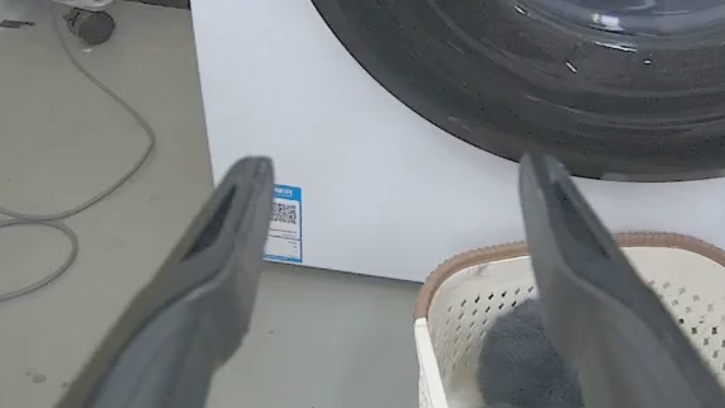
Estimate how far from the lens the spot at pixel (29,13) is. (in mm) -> about 1018 mm
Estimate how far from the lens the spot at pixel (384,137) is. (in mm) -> about 498 mm
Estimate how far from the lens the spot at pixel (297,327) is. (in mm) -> about 622 mm
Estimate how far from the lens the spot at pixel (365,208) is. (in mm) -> about 558 mm
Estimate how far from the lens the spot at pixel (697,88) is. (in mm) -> about 393 mm
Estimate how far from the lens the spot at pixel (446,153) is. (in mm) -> about 499 mm
